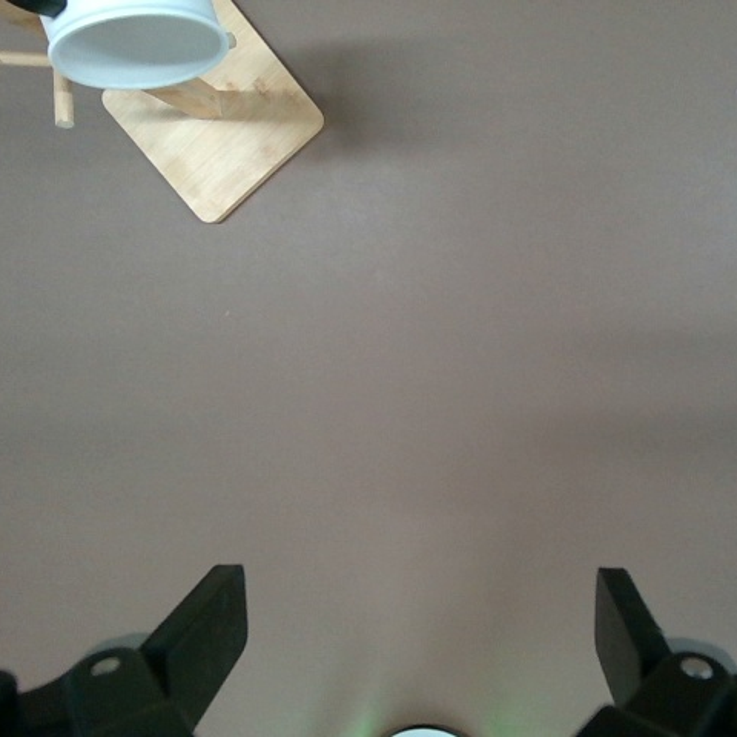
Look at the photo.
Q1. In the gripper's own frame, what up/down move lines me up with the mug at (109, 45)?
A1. 226mm up

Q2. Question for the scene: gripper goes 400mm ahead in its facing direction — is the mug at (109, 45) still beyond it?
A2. no

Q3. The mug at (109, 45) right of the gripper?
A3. no

